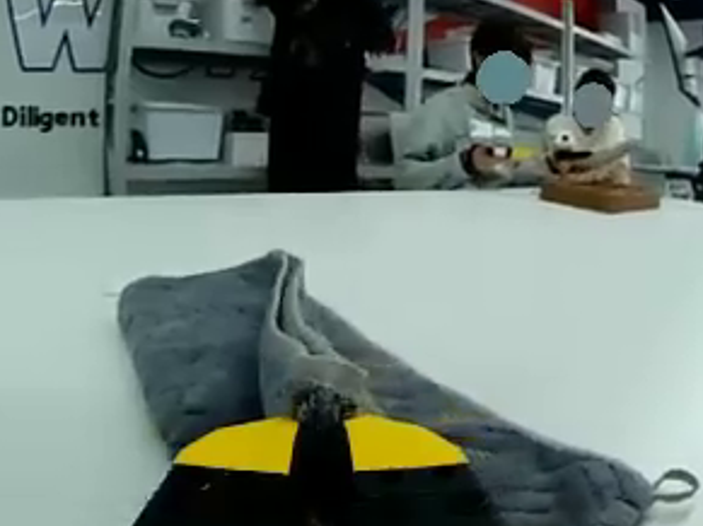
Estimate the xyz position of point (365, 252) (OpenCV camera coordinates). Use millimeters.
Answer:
(20, -15, 694)

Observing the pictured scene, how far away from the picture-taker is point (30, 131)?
2154mm

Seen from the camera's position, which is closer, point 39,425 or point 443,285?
point 39,425

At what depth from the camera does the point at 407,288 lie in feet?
1.784

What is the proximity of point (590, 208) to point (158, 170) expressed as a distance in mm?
1756

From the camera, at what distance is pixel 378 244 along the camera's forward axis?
0.736 metres

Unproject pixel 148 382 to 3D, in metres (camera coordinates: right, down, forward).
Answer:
(-0.112, 0.070, 0.269)

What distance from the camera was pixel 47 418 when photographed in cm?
24.5

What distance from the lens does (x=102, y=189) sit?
2439mm

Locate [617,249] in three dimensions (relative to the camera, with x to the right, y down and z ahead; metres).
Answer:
(0.445, -0.009, 0.777)

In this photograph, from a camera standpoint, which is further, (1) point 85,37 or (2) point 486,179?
(1) point 85,37

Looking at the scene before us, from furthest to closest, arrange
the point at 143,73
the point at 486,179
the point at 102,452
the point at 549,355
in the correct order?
the point at 143,73
the point at 486,179
the point at 549,355
the point at 102,452

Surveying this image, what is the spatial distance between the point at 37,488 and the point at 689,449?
1.143 feet

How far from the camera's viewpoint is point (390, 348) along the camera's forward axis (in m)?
0.396

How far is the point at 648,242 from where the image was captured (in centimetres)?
84.4

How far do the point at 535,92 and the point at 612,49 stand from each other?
1316mm

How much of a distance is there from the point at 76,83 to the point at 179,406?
2.566 m

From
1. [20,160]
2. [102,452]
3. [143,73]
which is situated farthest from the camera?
[143,73]

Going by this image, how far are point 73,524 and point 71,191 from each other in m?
2.589

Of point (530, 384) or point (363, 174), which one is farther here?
point (363, 174)

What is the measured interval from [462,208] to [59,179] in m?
2.114

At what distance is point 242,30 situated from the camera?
202.6cm

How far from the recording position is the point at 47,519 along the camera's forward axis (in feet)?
0.565
